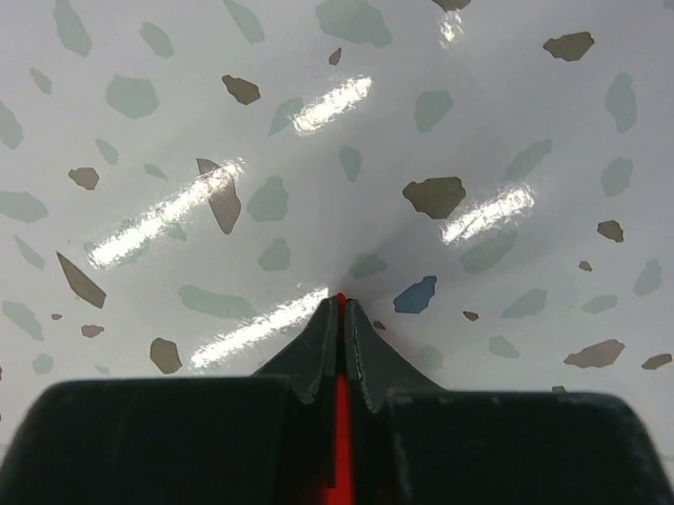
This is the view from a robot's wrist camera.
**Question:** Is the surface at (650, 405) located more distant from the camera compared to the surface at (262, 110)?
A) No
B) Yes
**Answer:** B

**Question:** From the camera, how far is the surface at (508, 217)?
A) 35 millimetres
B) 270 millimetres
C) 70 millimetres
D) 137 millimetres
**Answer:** D

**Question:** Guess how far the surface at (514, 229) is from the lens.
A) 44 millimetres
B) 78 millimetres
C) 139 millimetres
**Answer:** C

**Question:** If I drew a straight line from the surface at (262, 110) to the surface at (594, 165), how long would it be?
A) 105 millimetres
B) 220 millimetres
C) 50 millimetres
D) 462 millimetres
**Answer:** A

